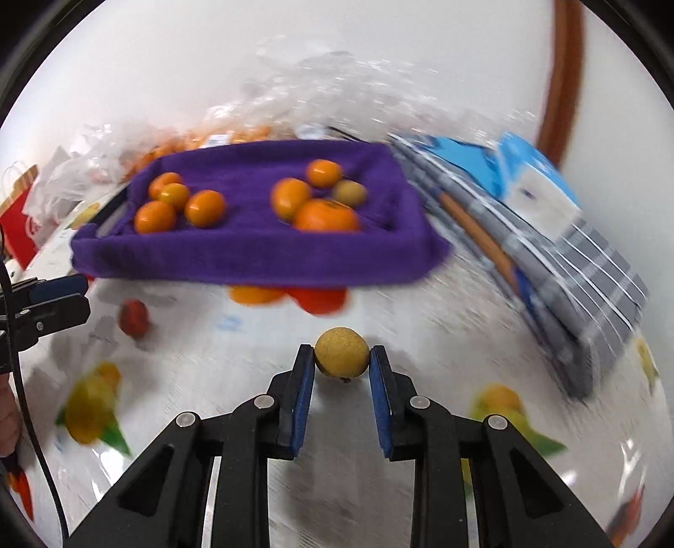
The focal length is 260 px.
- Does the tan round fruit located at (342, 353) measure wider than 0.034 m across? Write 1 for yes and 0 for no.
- 0
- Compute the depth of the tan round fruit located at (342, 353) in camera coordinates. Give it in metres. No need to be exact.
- 0.11 m
